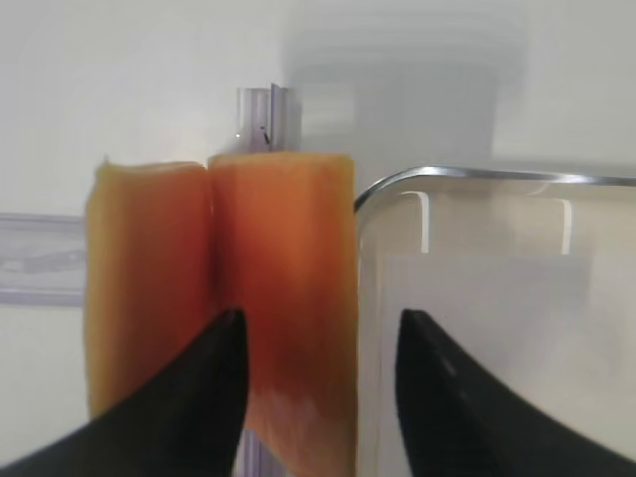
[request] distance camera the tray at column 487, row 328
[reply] Depth: 7.6 in.
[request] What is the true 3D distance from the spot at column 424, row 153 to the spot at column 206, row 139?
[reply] Estimated: 3.2 in.
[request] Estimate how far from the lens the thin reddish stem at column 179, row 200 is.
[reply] This photo doesn't show any thin reddish stem.
